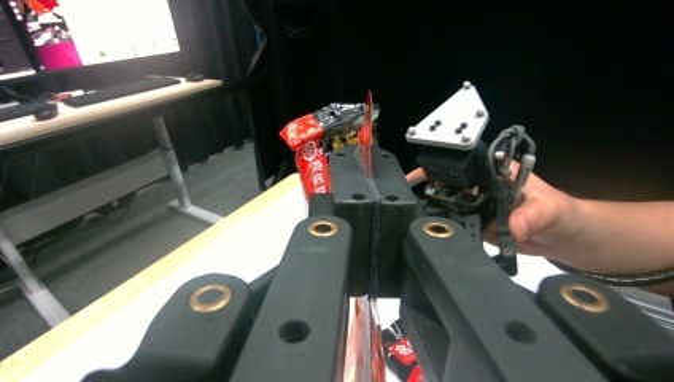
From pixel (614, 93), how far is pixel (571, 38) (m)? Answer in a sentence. That's roughly 0.173 m.
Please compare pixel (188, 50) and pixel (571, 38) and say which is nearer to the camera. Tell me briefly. Pixel (571, 38), by the look of it.
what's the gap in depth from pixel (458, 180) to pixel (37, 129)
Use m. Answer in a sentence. My estimate is 0.761 m.
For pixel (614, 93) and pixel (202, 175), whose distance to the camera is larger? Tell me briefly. Looks like pixel (202, 175).
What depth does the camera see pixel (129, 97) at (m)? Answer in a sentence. I'd estimate 1.329 m.
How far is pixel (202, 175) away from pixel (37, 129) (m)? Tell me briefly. Roughly 1.402 m in a straight line.
